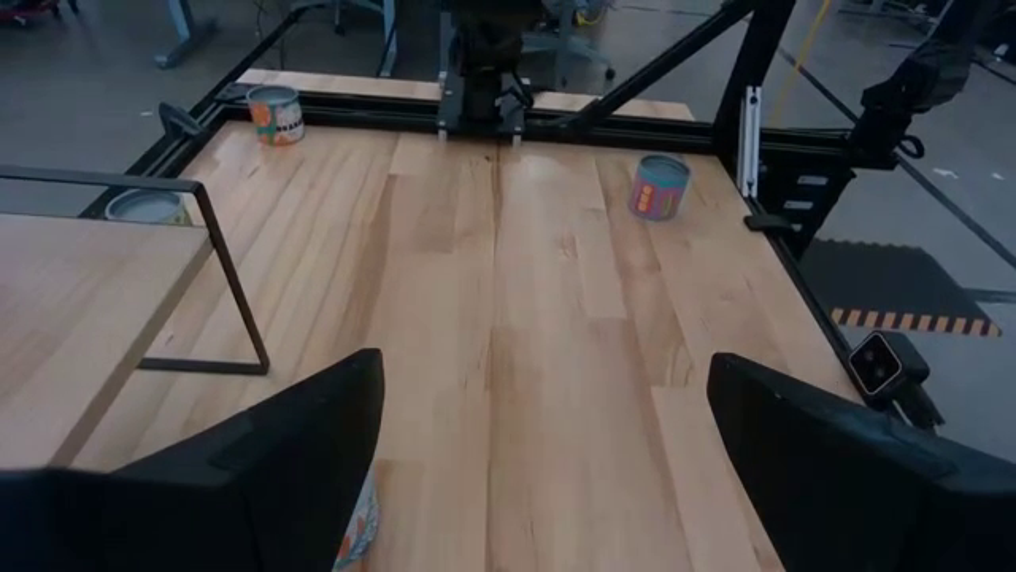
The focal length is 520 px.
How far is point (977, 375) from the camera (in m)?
1.862
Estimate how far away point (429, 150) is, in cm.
71.5
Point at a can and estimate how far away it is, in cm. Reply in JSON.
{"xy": [273, 100], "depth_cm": 66.9}
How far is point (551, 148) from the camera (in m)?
0.752
